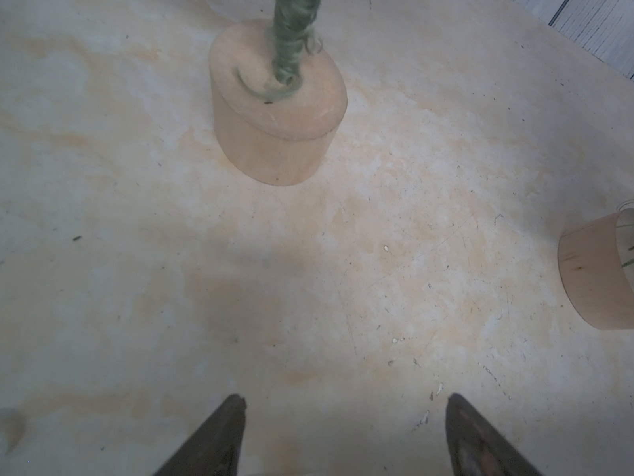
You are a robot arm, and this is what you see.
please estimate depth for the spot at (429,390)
roughly 177mm

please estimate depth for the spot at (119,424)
roughly 129mm

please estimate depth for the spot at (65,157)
roughly 158mm

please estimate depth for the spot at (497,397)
roughly 191mm

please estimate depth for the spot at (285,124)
roughly 145mm

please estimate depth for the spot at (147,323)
roughly 145mm

